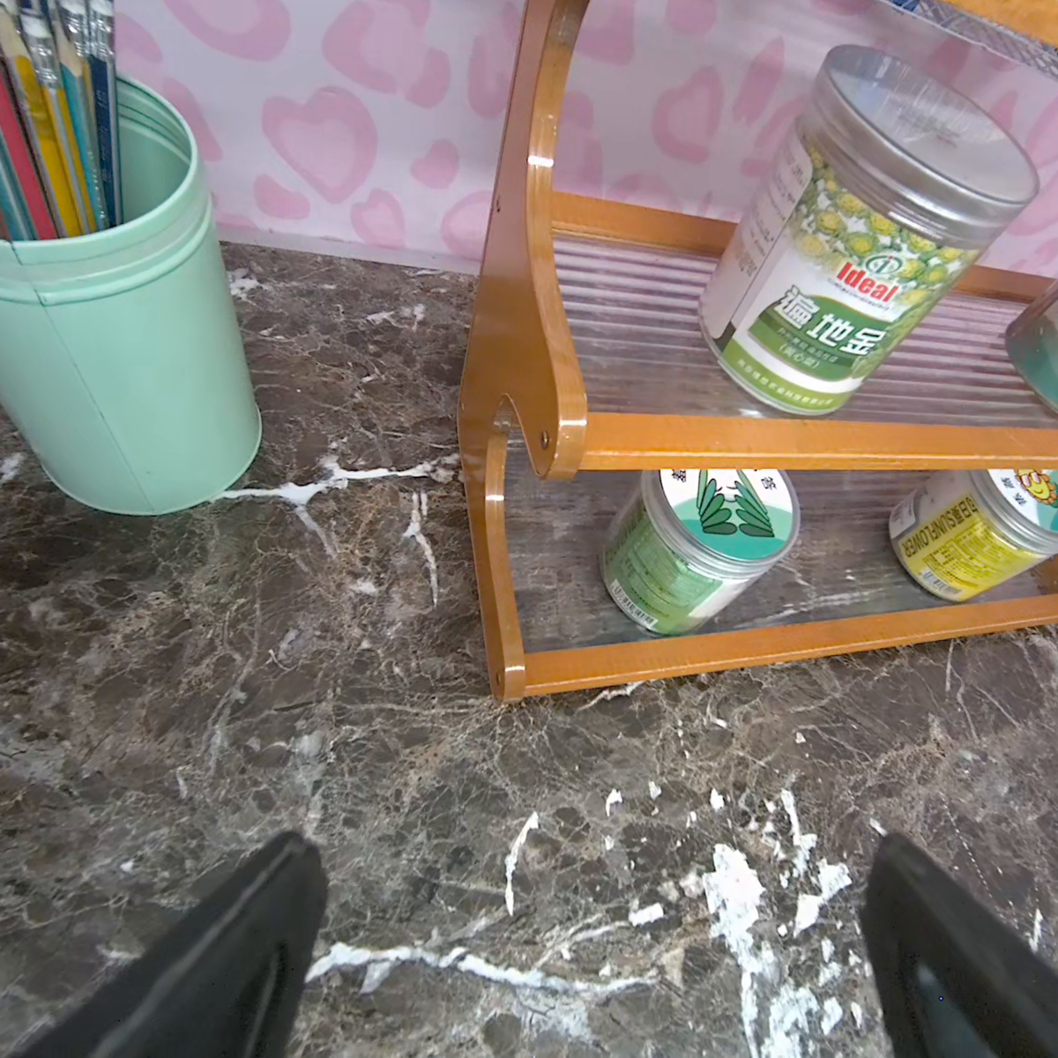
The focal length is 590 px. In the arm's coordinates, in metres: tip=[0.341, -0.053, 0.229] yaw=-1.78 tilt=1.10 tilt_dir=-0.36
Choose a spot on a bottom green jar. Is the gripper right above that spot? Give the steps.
Bottom green jar: pixel (705, 526)
Spot straight below the gripper: (456, 931)
Error right in the image ≈ 0.089 m
Error up in the image ≈ 0.151 m
Image right, in the arm's axes = (cos(yaw), sin(yaw)) = (cos(-1.78), sin(-1.78)) = (-0.208, -0.978)
Image up, in the arm's axes = (-sin(yaw), cos(yaw)) = (0.978, -0.208)
Move = error right × image right + error up × image up = 0.089 × (-0.208, -0.978) + 0.151 × (0.978, -0.208) = (0.129, -0.118) m
New position = tip + move = (0.341, -0.053) + (0.129, -0.118) = (0.470, -0.171) m
Distance to move = √(0.129² + (-0.118)²) = 0.175 m
Lined up (within 0.02 m)? 0.175 ≥ 0.02, so no
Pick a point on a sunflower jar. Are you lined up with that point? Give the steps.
Sunflower jar: pixel (899, 182)
Spot straight below the gripper: (456, 931)
Error right in the image ≈ 0.090 m
Error up in the image ≈ 0.176 m
Image right, in the arm's axes = (cos(yaw), sin(yaw)) = (cos(-1.78), sin(-1.78)) = (-0.208, -0.978)
Image up, in the arm's axes = (-sin(yaw), cos(yaw)) = (0.978, -0.208)
Move = error right × image right + error up × image up = 0.090 × (-0.208, -0.978) + 0.176 × (0.978, -0.208) = (0.153, -0.125) m
New position = tip + move = (0.341, -0.053) + (0.153, -0.125) = (0.494, -0.178) m
Distance to move = √(0.153² + (-0.125)²) = 0.198 m
Lined up (within 0.02 m)? 0.198 ≥ 0.02, so no
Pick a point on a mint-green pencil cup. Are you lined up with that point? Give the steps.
Mint-green pencil cup: pixel (93, 324)
Spot straight below the gripper: (456, 931)
Error right in the image ≈ -0.166 m
Error up in the image ≈ 0.169 m
Image right, in the arm's axes = (cos(yaw), sin(yaw)) = (cos(-1.78), sin(-1.78)) = (-0.208, -0.978)
Image up, in the arm's axes = (-sin(yaw), cos(yaw)) = (0.978, -0.208)
Move = error right × image right + error up × image up = -0.166 × (-0.208, -0.978) + 0.169 × (0.978, -0.208) = (0.200, 0.127) m
New position = tip + move = (0.341, -0.053) + (0.200, 0.127) = (0.541, 0.074) m
Distance to move = √(0.200² + 0.127²) = 0.237 m
Lined up (within 0.02 m)? 0.237 ≥ 0.02, so no
